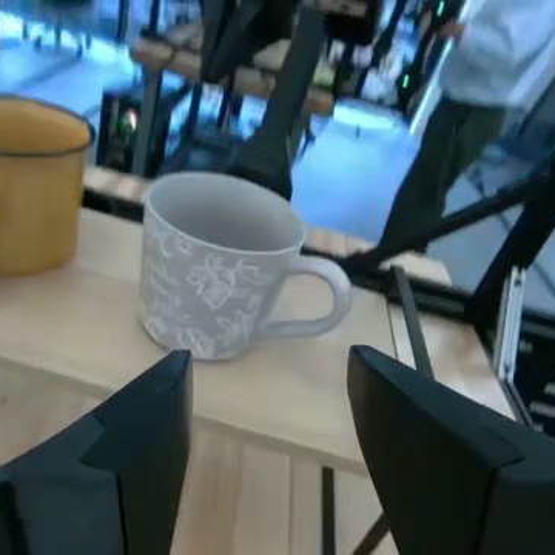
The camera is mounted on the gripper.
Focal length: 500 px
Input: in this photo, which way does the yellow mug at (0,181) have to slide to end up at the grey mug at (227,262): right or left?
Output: right
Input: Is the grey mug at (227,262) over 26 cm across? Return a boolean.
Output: false
